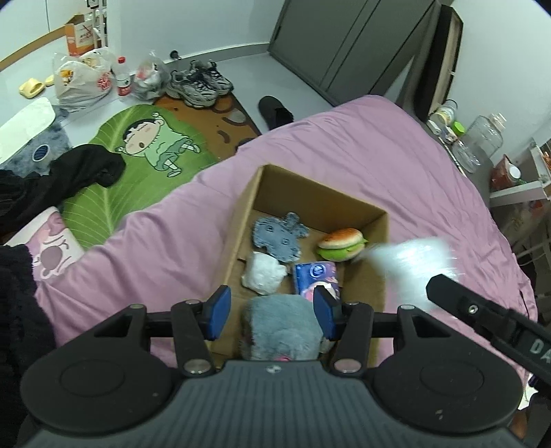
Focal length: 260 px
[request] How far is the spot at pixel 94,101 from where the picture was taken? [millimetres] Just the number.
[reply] 817
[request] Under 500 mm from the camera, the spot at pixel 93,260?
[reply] Yes
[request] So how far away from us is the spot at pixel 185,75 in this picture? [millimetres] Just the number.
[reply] 879
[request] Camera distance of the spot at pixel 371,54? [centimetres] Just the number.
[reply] 93
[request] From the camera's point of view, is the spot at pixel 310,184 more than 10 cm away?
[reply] Yes
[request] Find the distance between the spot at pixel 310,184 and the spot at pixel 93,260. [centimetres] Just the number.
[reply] 26
